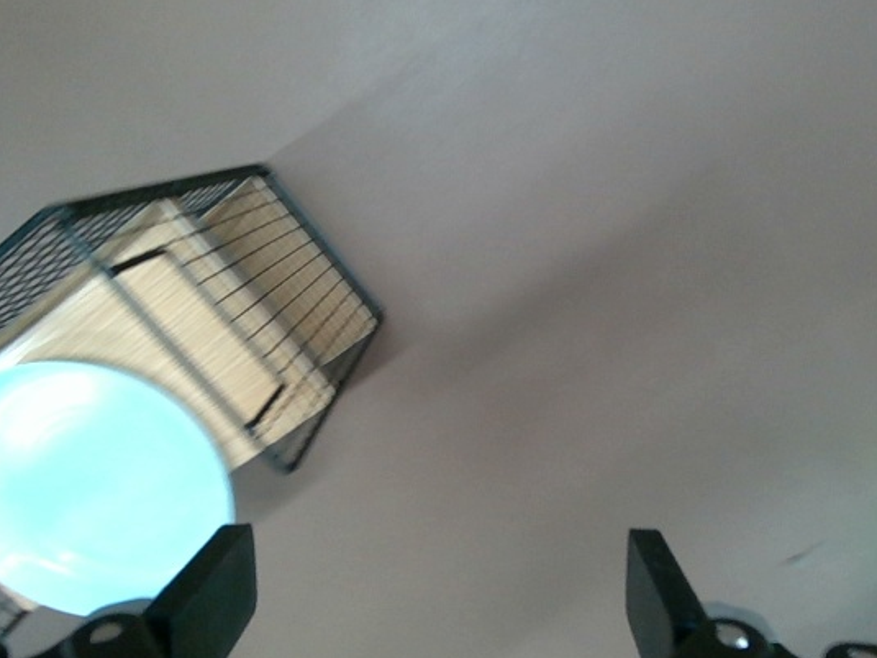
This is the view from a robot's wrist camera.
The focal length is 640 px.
Input: how far is the pale blue plate at [97, 484] away from the gripper tips
Tell me briefly.
Output: Roughly 0.341 m.
